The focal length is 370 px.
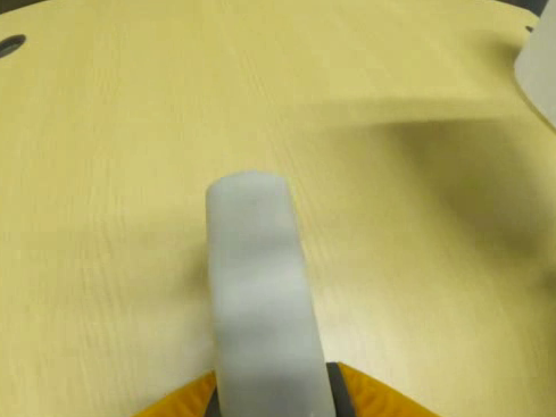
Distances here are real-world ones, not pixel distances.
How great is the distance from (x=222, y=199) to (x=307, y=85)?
8.11 inches

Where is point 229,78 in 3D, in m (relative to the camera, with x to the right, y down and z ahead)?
(-0.044, -0.133, 0.309)

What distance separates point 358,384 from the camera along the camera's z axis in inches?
4.86

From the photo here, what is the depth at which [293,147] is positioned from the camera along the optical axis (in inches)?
10.70

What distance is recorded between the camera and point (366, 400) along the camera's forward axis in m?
0.111

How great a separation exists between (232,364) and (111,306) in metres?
0.117

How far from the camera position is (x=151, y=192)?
240 mm

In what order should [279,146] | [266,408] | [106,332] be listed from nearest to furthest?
[266,408] → [106,332] → [279,146]

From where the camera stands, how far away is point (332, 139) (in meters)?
0.281

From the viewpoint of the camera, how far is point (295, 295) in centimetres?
13.0

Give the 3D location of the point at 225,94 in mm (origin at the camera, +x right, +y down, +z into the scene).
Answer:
(-45, -111, 297)

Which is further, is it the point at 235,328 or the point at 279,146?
the point at 279,146

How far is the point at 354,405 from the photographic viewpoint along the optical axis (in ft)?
0.356

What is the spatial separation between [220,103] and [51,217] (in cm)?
16.9

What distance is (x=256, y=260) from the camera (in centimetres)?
13.7

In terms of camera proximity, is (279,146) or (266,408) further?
(279,146)

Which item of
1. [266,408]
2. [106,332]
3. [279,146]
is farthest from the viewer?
[279,146]

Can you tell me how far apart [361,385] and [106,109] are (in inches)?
11.60

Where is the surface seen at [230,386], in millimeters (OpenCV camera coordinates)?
(-16, 69, 110)

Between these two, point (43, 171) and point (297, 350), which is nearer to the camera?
point (297, 350)

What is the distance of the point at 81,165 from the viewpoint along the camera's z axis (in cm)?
24.6

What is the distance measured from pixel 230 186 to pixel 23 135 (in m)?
0.234

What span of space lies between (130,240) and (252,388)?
149 millimetres
